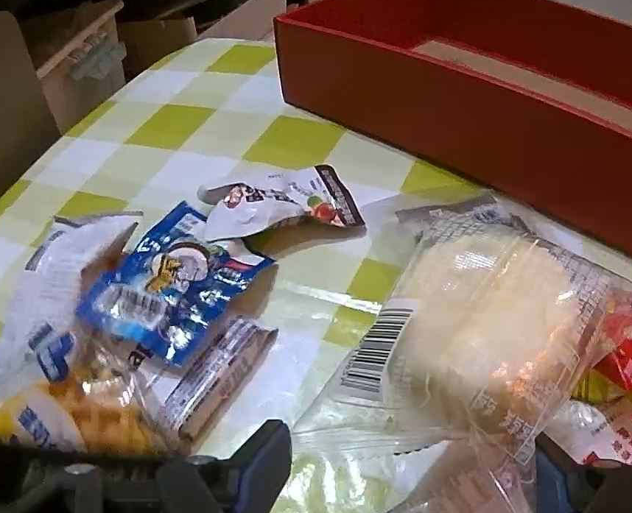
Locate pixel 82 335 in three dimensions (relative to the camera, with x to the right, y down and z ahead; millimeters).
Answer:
(-106, 33, 229)

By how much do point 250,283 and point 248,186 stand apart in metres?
0.072

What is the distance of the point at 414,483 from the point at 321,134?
0.251 meters

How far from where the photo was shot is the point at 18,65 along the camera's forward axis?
0.399 metres

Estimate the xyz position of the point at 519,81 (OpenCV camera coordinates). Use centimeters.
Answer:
(16.1, -14.7, 41.2)

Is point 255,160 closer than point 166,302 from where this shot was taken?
No

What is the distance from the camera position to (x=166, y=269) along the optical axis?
0.265 metres

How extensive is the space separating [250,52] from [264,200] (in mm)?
244

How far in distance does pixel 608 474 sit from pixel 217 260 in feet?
0.721

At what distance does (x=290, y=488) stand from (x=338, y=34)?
266 millimetres

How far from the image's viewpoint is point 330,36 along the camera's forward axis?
1.104 feet

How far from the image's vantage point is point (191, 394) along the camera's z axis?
23.1 cm

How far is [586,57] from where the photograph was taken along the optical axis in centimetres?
38.0

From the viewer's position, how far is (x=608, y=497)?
2.81 inches

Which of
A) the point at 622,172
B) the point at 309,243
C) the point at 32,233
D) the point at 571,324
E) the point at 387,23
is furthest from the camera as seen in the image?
the point at 387,23

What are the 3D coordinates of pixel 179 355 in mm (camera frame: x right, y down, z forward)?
(-60, 42, 232)

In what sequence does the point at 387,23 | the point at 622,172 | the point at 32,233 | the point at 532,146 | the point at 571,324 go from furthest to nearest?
1. the point at 387,23
2. the point at 32,233
3. the point at 532,146
4. the point at 622,172
5. the point at 571,324

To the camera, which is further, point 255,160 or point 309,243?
point 255,160

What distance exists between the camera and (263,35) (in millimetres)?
811

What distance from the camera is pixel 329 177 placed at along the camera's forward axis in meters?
0.340

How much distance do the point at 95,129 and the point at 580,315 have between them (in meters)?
0.415

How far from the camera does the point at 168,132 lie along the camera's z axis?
40.6 cm

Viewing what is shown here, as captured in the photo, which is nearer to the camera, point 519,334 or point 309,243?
point 519,334
